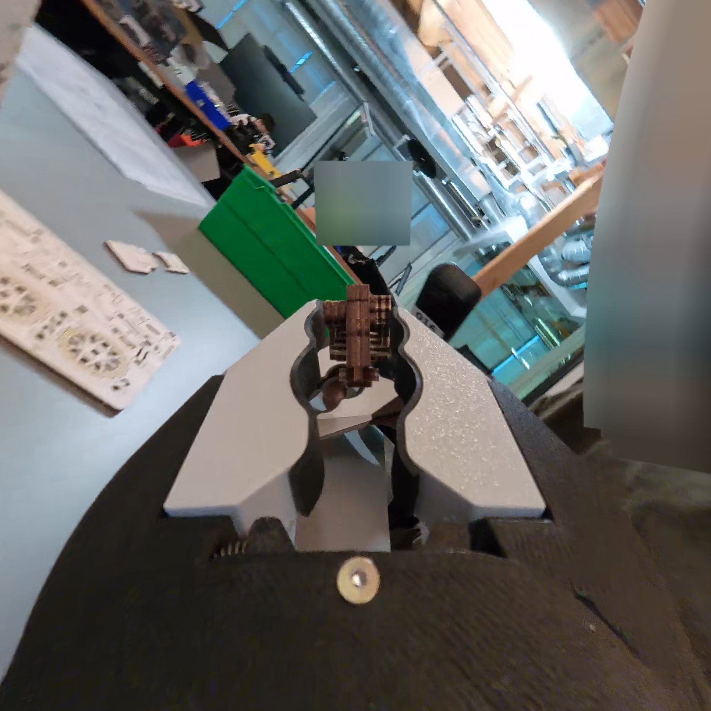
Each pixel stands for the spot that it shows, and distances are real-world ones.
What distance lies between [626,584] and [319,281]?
461mm

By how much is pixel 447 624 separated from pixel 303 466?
36mm

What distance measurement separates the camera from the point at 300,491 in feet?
0.242

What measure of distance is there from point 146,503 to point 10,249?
0.194 m

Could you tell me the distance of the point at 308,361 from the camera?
0.335 ft

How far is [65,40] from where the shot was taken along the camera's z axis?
1.856 metres

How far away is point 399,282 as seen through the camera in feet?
10.333

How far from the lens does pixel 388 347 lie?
0.464ft

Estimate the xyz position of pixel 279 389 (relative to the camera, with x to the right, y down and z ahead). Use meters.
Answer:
(-0.019, 0.008, 0.090)

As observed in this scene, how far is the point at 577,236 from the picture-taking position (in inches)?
116.91

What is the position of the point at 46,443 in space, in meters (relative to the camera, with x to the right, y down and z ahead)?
(-0.115, 0.032, 0.136)

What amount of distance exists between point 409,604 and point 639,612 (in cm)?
3.4

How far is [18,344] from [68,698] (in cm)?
15.8

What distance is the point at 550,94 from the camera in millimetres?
2359

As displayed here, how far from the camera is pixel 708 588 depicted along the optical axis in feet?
0.578

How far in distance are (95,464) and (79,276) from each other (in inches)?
4.84

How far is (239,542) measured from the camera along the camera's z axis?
6.5cm

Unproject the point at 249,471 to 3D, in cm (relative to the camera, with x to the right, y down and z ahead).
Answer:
(-2.1, 2.2, 7.1)
